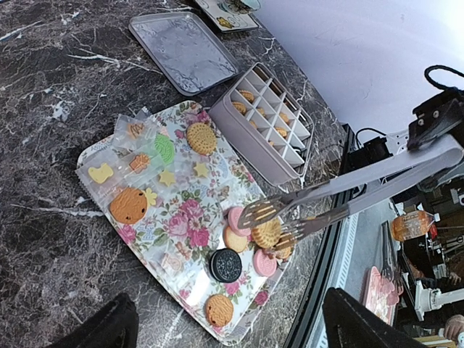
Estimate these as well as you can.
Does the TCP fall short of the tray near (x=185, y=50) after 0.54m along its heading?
No
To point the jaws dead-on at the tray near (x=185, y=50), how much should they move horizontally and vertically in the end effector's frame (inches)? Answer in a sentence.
In the tool frame, pointing the fingers straight at the tray near (x=185, y=50) calls for a shift of 3.1in to the left and 5.1in up.
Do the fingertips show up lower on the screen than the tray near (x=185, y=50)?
Yes.
